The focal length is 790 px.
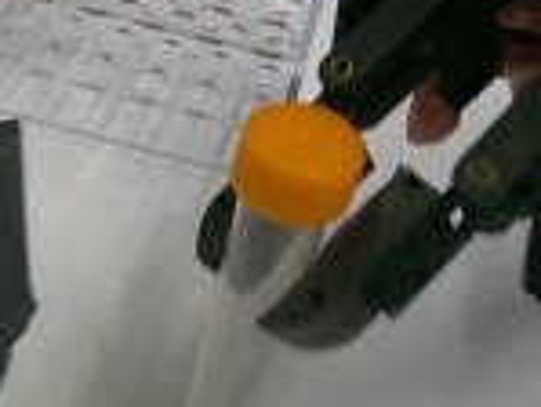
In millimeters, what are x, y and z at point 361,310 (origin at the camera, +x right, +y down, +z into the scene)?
(16, 20, 150)

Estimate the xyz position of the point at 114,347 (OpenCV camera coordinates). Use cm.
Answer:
(-5.5, 4.9, 27.3)

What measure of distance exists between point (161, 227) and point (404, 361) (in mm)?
106

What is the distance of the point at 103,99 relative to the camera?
359 mm

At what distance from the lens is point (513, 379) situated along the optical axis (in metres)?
0.30

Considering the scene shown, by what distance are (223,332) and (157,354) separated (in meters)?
0.12

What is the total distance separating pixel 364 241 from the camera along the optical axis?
0.479 ft

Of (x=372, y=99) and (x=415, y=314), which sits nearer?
(x=372, y=99)

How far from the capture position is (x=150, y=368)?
27.0cm

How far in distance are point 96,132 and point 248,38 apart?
0.09 meters

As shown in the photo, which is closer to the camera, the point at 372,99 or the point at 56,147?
the point at 372,99

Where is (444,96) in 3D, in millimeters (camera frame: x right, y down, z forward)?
(42, -27, 196)

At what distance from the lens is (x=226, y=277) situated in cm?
15.0

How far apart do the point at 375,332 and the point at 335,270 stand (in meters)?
0.16

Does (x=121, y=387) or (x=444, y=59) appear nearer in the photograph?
(x=444, y=59)

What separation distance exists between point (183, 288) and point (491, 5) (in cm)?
16.3

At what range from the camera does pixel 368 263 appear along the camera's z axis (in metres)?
0.14

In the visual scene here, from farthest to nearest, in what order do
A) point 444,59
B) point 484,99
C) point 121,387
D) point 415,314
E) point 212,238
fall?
point 484,99, point 415,314, point 121,387, point 444,59, point 212,238

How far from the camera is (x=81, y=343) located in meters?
0.27

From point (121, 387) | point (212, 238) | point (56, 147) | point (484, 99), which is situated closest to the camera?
point (212, 238)

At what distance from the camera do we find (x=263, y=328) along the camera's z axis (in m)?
0.15

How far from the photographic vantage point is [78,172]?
33.2 centimetres

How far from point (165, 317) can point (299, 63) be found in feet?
0.36
